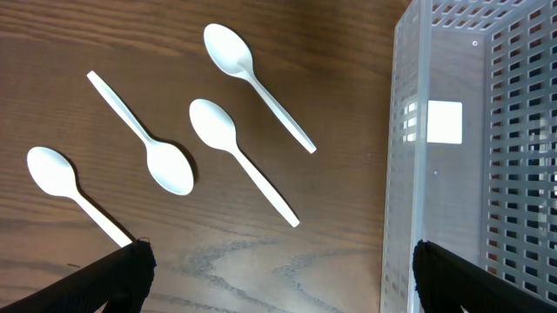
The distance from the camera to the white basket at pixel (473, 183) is 0.300 m.
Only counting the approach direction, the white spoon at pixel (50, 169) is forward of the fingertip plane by 0.182 m.
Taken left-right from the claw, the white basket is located 0.206 m right.
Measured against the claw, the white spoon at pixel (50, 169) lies left.
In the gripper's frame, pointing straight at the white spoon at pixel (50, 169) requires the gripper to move down.
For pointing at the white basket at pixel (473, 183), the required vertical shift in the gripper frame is down.
